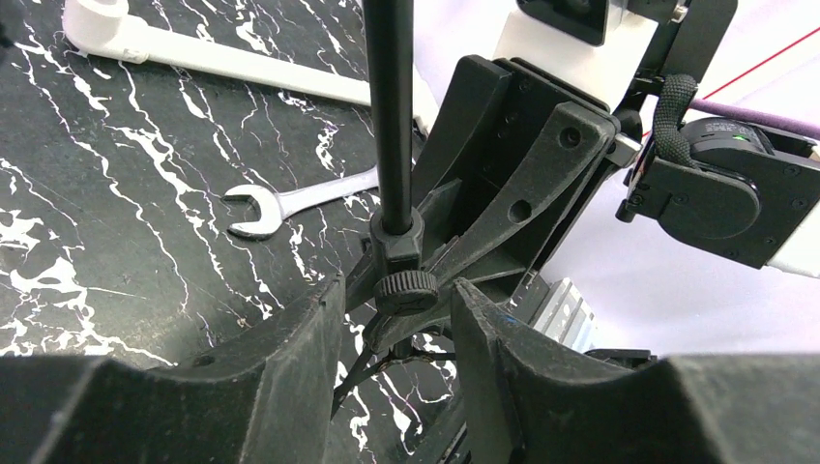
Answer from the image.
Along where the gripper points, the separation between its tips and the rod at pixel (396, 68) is 0.01 m.
